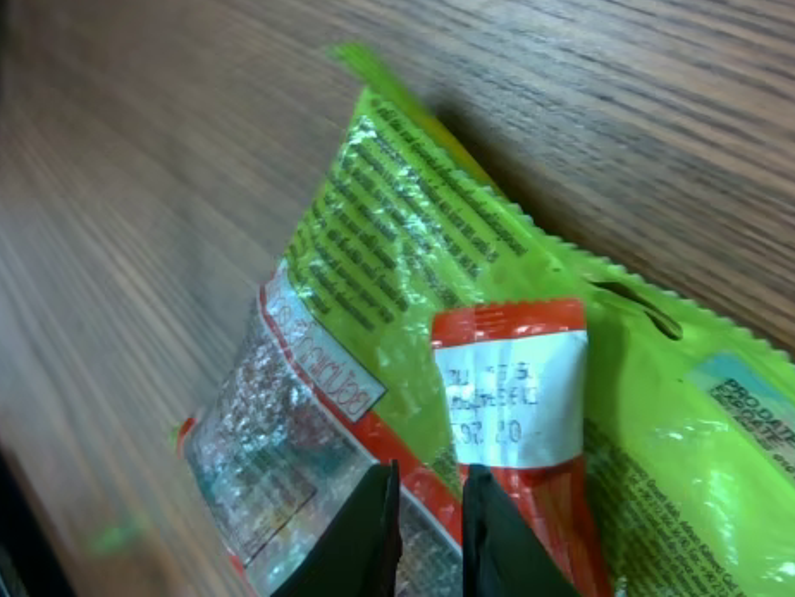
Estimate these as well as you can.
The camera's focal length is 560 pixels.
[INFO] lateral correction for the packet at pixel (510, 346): Right
